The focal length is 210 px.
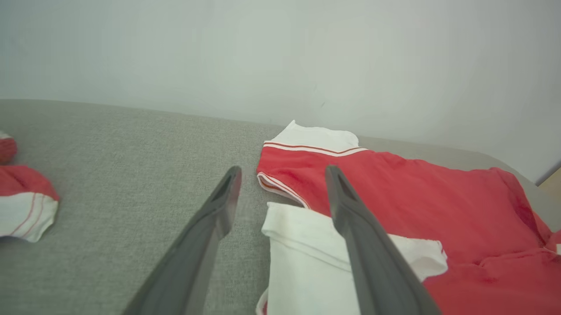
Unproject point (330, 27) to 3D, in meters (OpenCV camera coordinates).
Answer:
(0.095, -0.274, 0.408)

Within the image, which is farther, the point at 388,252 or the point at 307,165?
the point at 307,165

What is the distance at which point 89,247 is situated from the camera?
13.9 centimetres

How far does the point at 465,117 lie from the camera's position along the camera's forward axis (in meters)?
0.610

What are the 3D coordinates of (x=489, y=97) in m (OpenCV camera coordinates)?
(0.597, -0.201, 0.582)

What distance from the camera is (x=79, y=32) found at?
13.28 inches

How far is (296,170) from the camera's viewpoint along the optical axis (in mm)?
235

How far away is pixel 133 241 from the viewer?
0.491 ft

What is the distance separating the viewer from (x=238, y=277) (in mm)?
150

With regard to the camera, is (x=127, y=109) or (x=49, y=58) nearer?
(x=127, y=109)

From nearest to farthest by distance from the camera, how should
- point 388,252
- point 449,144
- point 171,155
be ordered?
point 388,252 < point 171,155 < point 449,144

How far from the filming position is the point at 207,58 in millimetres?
402

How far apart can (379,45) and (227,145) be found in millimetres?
403

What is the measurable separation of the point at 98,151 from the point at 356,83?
489mm

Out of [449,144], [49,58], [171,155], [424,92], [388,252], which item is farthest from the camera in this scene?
[449,144]

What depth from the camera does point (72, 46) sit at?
347 mm

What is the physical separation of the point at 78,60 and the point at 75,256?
41.0cm

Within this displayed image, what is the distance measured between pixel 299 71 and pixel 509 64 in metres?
0.574

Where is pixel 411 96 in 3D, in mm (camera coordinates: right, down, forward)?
(334, -182, 536)

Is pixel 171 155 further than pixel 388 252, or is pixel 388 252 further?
pixel 171 155

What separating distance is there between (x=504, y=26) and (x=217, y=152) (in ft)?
2.333

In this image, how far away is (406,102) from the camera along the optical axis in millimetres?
543

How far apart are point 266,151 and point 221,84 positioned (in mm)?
247
